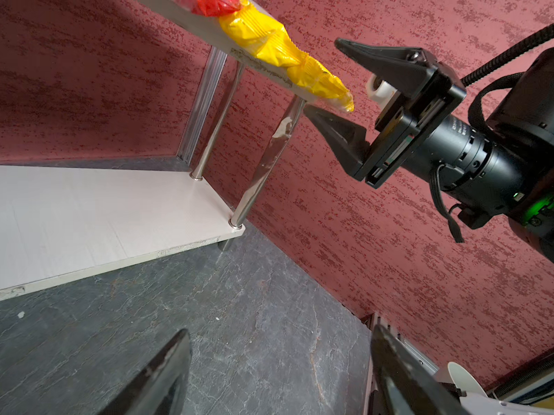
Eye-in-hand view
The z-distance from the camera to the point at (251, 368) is 0.355 metres.
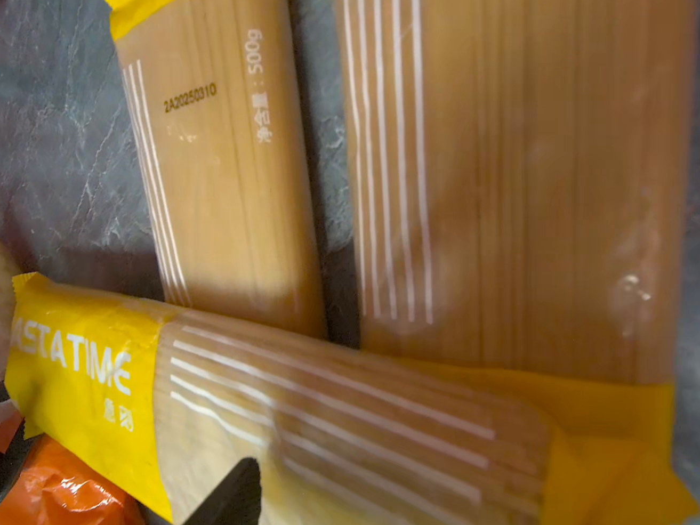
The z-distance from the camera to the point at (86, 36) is 0.207 metres.
